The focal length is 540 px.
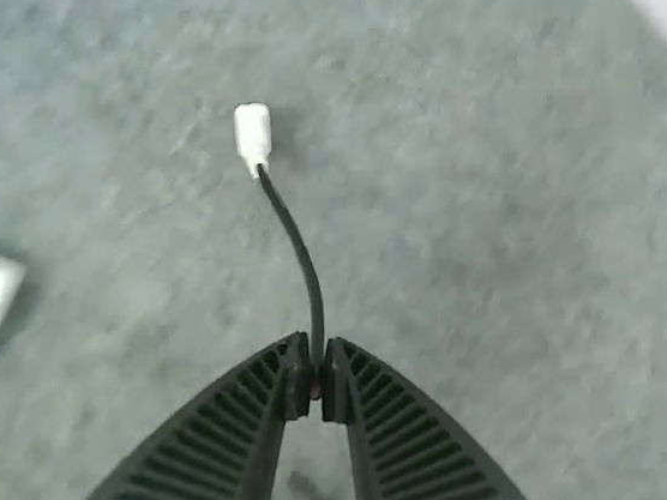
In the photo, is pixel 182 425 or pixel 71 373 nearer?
pixel 182 425

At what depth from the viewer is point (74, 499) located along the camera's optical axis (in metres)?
0.258

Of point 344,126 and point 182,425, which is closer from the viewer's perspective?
point 182,425

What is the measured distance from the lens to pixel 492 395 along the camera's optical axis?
309 mm

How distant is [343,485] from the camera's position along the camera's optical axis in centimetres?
28.8

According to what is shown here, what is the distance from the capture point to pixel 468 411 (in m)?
0.305

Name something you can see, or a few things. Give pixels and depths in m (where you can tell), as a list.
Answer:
- plug [252,134]: 0.248 m
- black cord [299,255]

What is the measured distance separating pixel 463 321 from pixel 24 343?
21.8 cm

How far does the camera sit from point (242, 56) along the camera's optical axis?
26.7 centimetres

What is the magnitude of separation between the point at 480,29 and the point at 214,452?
0.907ft

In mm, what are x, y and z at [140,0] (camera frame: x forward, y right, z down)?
(255, -87, -113)

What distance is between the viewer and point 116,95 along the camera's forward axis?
25.4 cm

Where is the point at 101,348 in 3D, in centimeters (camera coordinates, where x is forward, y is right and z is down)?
(25.7, -10.8, 4.6)

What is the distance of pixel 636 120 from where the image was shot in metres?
0.325

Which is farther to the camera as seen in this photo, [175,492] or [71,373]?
[71,373]

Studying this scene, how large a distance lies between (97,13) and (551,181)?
249 millimetres

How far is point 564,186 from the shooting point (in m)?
0.314

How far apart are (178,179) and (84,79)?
0.058 meters
